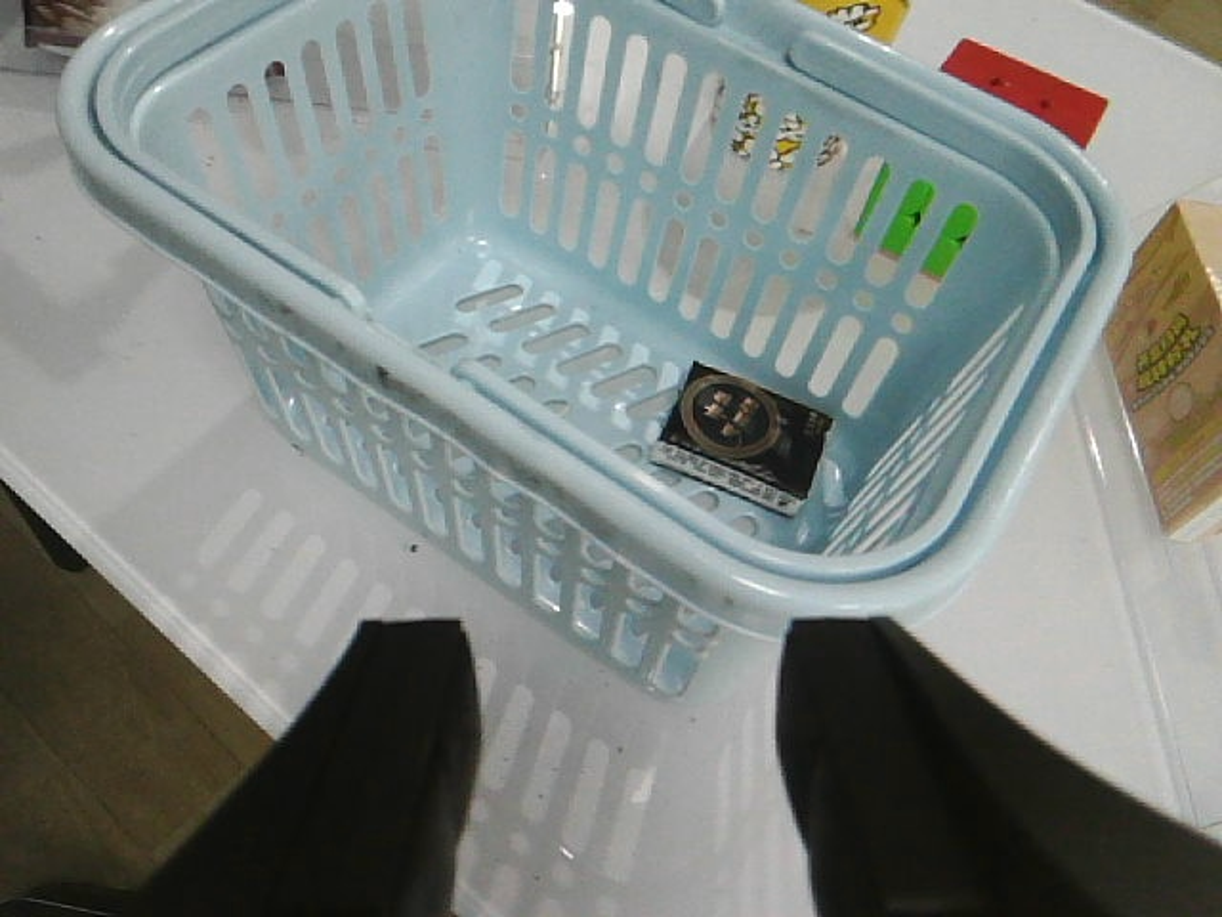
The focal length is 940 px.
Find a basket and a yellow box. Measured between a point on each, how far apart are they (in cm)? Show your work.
Basket: at (472, 224), depth: about 51.1 cm
Yellow box: at (1165, 342), depth: about 47.9 cm
Difference in the image plane: about 36.1 cm
Depth difference = 51.1 - 47.9 = 3.2 cm
Distance = sqrt(difference in the image plane^2 + depth difference^2) = sqrt(36.1^2 + 3.2^2) = 36.2 cm
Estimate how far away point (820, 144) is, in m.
0.374
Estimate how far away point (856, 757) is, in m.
0.087
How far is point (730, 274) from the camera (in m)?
0.445
